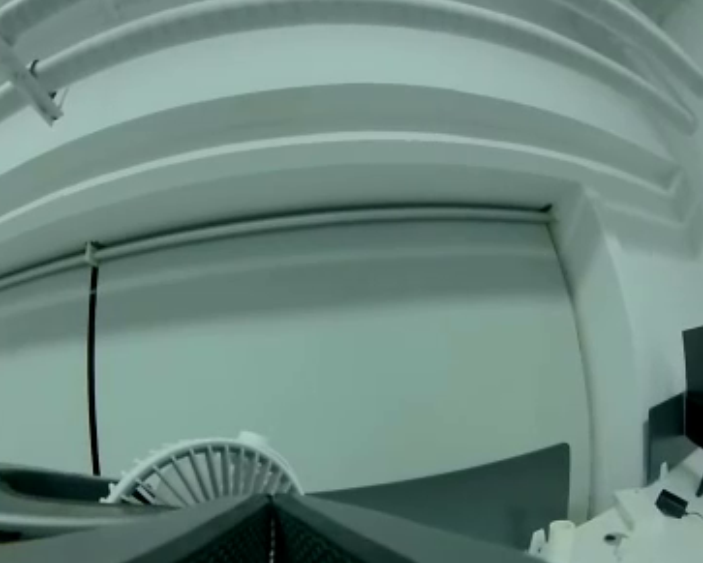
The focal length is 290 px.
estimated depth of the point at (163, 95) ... 73.7 centimetres
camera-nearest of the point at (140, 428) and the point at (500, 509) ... the point at (500, 509)
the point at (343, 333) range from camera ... 84.6 centimetres
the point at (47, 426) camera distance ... 55.7 centimetres
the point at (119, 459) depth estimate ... 57.9 centimetres
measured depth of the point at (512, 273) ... 103.7 centimetres
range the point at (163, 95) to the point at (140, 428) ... 101.9 centimetres
